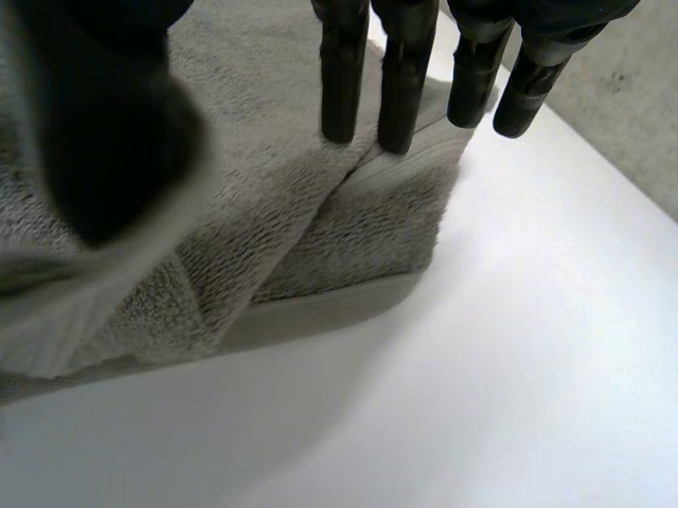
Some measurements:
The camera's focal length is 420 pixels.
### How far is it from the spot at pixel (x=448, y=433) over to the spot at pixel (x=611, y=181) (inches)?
17.1 inches

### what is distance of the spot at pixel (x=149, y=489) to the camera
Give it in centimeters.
15.8 centimeters

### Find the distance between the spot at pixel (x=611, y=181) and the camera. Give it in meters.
0.505 meters

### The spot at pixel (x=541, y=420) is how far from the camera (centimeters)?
25.1 centimeters

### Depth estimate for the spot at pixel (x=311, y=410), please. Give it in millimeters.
198 millimeters

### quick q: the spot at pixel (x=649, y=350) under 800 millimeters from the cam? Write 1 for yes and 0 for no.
1

